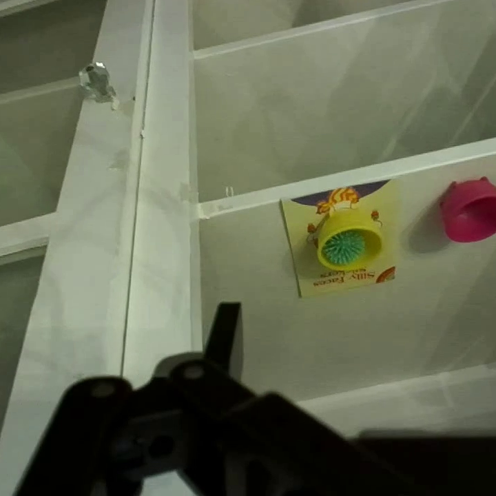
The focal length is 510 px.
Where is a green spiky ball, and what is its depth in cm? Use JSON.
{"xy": [345, 245], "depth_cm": 44.1}
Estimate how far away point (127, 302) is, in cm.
35.1
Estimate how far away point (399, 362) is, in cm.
69.1
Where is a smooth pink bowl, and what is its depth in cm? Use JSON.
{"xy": [477, 205], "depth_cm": 44.7}
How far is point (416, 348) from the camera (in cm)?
66.7
